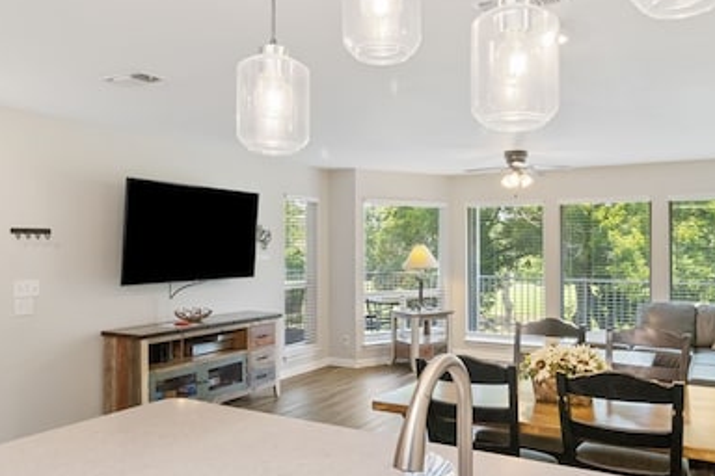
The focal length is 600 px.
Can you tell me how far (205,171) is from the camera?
19.2ft

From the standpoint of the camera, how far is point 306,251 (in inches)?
285

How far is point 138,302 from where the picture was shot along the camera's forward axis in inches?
208

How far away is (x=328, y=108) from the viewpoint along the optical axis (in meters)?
4.26

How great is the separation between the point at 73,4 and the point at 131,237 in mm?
2644

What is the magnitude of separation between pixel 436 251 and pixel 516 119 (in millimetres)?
6509

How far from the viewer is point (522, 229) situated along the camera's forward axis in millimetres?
7493

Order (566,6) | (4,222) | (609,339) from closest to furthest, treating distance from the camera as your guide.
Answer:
(566,6)
(609,339)
(4,222)

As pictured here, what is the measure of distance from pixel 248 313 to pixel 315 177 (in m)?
1.97

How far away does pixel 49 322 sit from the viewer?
4593 mm

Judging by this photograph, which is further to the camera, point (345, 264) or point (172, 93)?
point (345, 264)

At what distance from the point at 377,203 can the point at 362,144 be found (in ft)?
6.25

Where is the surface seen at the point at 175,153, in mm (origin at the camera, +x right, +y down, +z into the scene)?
(-1609, -750, 5596)

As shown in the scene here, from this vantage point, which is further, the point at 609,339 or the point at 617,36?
the point at 609,339

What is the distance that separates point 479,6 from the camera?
8.09ft

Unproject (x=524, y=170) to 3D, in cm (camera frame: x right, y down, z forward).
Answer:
(154, -62, 542)

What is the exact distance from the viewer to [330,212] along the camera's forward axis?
24.3ft

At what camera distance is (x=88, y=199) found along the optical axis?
491cm

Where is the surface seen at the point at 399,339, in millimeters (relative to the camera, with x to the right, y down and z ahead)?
(535, 1264, 7342)

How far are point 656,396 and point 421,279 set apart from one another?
554 cm

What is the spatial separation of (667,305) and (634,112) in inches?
109

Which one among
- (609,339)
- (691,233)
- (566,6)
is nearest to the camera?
(566,6)

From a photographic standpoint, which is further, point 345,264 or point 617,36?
point 345,264
